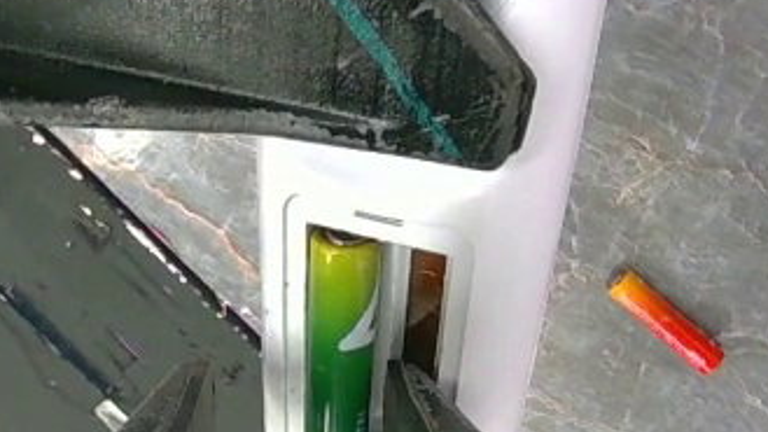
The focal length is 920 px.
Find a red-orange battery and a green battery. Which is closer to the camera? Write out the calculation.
Red-orange battery: at (631, 293), depth ≈ 29.2 cm
Green battery: at (341, 262), depth ≈ 13.0 cm
Depths: 13.0 < 29.2
Closer to the camera: green battery
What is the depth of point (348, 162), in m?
0.121
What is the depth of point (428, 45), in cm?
9.7
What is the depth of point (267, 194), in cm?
13.1
